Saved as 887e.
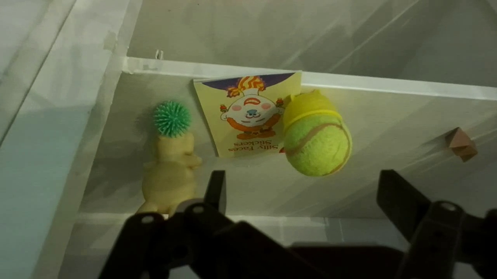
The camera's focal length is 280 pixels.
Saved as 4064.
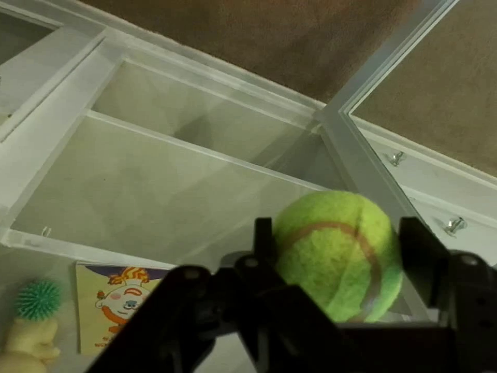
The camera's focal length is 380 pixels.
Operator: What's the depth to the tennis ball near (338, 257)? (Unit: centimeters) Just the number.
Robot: 14.4
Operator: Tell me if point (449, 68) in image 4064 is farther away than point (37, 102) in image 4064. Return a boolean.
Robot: True
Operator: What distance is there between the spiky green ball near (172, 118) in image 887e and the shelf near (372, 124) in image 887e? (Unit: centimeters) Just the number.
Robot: 23.2
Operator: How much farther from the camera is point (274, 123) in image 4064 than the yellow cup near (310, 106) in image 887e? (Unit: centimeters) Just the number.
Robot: 64.6
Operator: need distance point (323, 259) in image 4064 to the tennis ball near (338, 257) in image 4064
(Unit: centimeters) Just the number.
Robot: 0.6
